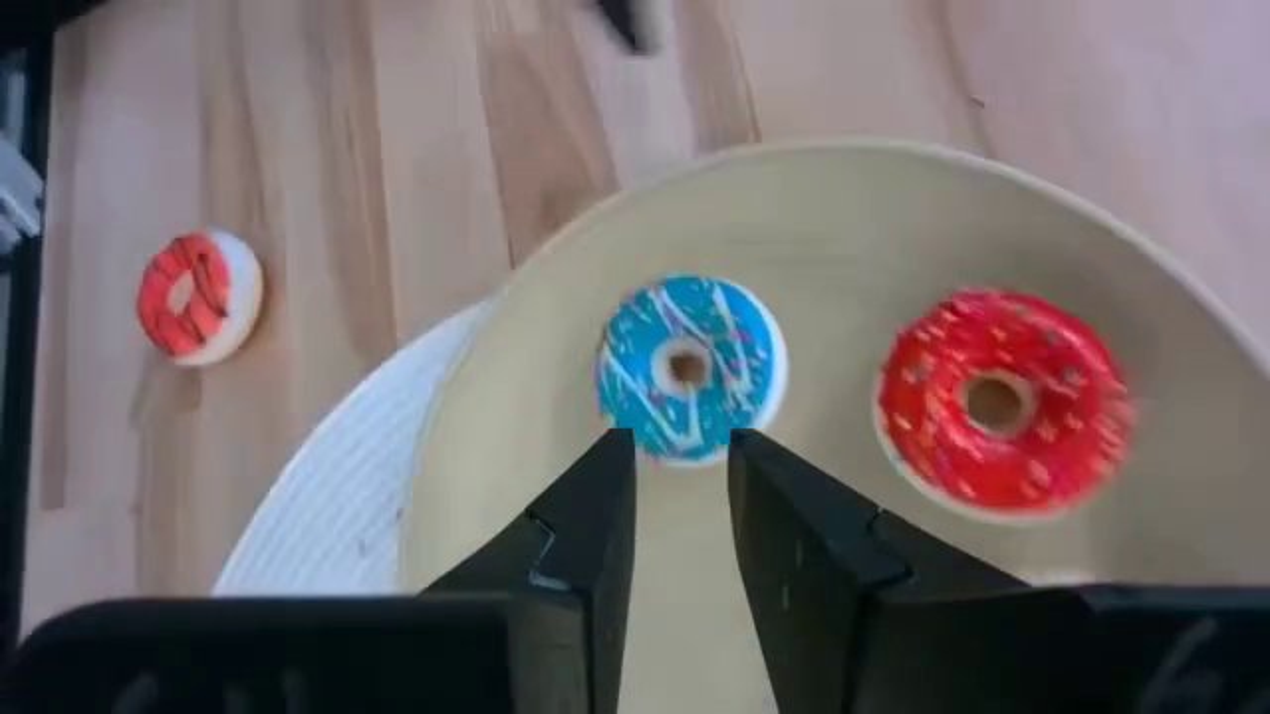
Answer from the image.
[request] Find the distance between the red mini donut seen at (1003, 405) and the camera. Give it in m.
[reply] 0.136
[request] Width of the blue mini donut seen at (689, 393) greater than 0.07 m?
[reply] no
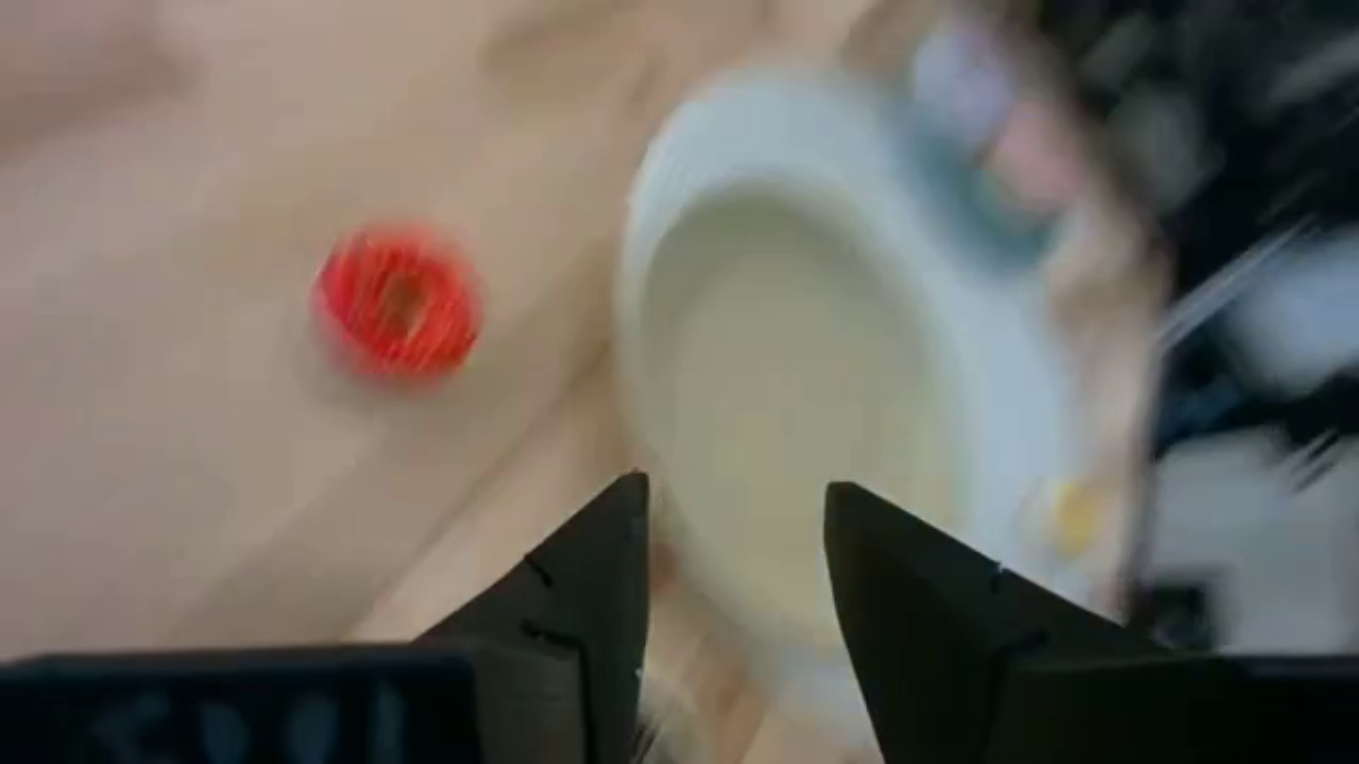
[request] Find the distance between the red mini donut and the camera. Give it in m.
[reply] 0.196
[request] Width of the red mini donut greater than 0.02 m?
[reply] yes
